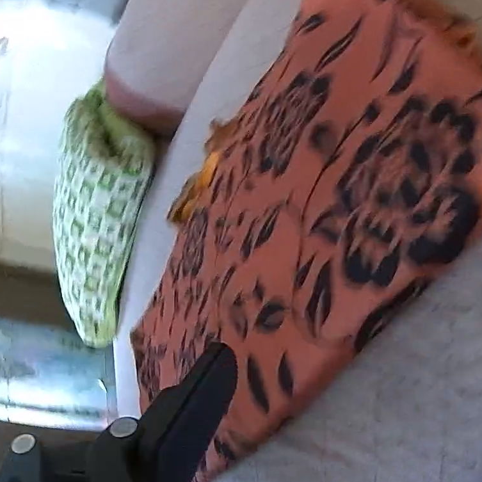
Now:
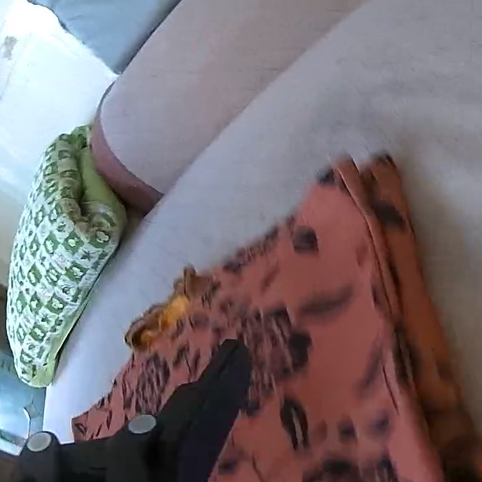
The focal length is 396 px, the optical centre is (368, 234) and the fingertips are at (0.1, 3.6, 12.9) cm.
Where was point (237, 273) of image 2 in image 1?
[259, 93]
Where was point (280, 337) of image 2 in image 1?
[301, 94]
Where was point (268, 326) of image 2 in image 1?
[289, 95]
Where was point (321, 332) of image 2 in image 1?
[337, 62]
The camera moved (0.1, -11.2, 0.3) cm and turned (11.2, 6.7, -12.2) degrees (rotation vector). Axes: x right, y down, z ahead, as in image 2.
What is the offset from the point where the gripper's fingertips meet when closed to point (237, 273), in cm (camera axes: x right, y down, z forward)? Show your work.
Same point in image 1: (259, 93)
Lens distortion: too large to triangulate
Depth ~ 32.0 cm
Right of the camera ~ -11.0 cm
Down from the camera ~ 3.3 cm
From the fingertips = (right, down, depth) - fingertips = (-11.0, 3.3, 32.0) - (0.1, 3.6, 12.9) = (-11.1, -0.3, 19.1) cm
Is that point where the fingertips would close? no
